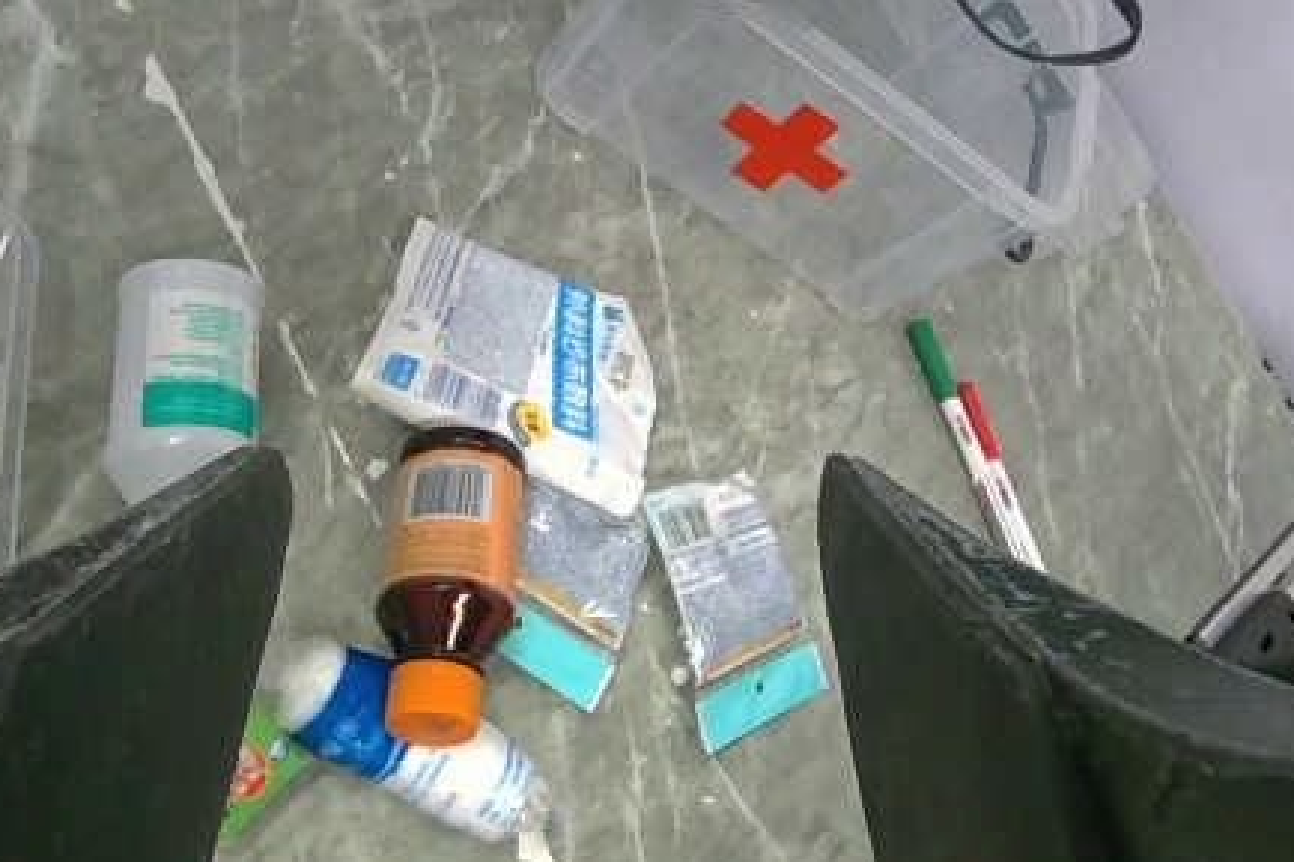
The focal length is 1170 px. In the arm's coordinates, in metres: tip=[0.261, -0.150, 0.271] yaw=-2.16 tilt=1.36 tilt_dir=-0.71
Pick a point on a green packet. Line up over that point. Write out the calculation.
Green packet: pixel (272, 762)
Where the gripper would land: (181, 732)
Error right in the image ≈ 0.023 m
Error up in the image ≈ -0.010 m
Image right, in the arm's axes = (cos(yaw), sin(yaw)) = (cos(-2.16), sin(-2.16)) = (-0.556, -0.831)
Image up, in the arm's axes = (-sin(yaw), cos(yaw)) = (0.831, -0.556)
Move = error right · image right + error up · image up = 0.023 · (-0.556, -0.831) + (-0.010) · (0.831, -0.556) = (-0.021, -0.014) m
New position = tip + move = (0.261, -0.150) + (-0.021, -0.014) = (0.240, -0.164) m
Distance to move = √((-0.021)² + (-0.014)²) = 0.025 m
Lined up already (within 0.02 m)? 0.025 ≥ 0.02, so no
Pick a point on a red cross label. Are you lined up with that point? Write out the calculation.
Red cross label: pixel (788, 150)
Where the gripper would land: (181, 732)
Error right in the image ≈ 0.196 m
Error up in the image ≈ 0.240 m
Image right, in the arm's axes = (cos(yaw), sin(yaw)) = (cos(-2.16), sin(-2.16)) = (-0.556, -0.831)
Image up, in the arm's axes = (-sin(yaw), cos(yaw)) = (0.831, -0.556)
Move = error right · image right + error up · image up = 0.196 · (-0.556, -0.831) + 0.240 · (0.831, -0.556) = (0.090, -0.296) m
New position = tip + move = (0.261, -0.150) + (0.090, -0.296) = (0.351, -0.446) m
Distance to move = √(0.090² + (-0.296)²) = 0.309 m
Lined up (within 0.02 m)? 0.309 ≥ 0.02, so no
